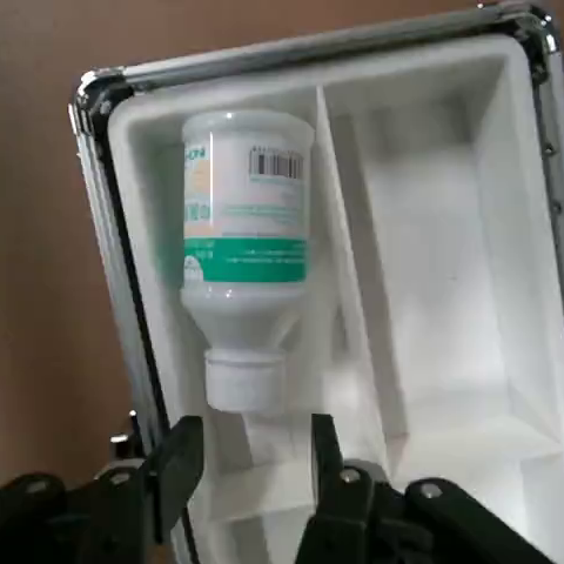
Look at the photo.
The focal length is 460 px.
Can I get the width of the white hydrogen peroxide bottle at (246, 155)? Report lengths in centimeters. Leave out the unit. 4.0
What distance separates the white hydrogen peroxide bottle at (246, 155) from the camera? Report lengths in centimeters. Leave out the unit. 14.5
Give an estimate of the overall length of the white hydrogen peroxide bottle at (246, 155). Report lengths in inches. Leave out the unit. 3.9
